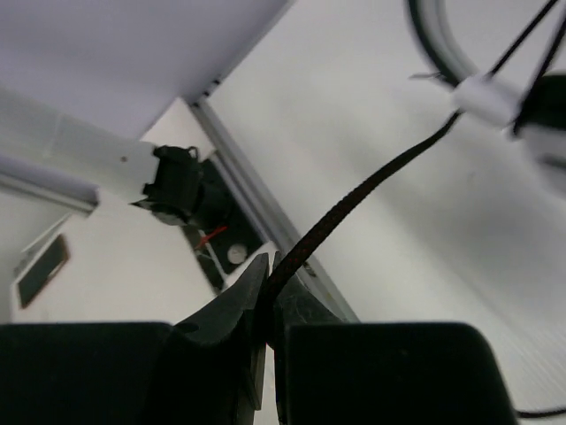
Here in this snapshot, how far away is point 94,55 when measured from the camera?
1.862ft

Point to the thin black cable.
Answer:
(368,185)

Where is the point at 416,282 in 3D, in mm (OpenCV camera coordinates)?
(135, 69, 359)

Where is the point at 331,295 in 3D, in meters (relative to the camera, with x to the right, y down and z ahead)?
(0.054, 0.093, 0.404)

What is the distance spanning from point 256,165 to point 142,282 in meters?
0.276

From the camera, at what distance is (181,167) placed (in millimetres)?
421

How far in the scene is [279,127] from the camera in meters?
0.522

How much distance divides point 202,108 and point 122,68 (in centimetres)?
14.9

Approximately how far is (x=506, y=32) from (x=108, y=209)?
2.307ft

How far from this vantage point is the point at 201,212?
0.470 metres

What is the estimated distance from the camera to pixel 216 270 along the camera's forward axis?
0.508 m

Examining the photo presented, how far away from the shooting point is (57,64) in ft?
1.811

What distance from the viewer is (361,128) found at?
0.447 m

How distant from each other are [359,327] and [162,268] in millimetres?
578

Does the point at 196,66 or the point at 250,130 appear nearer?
the point at 250,130

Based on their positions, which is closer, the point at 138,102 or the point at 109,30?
the point at 109,30

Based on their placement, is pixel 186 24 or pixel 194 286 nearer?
pixel 194 286

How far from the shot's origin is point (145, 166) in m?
0.390
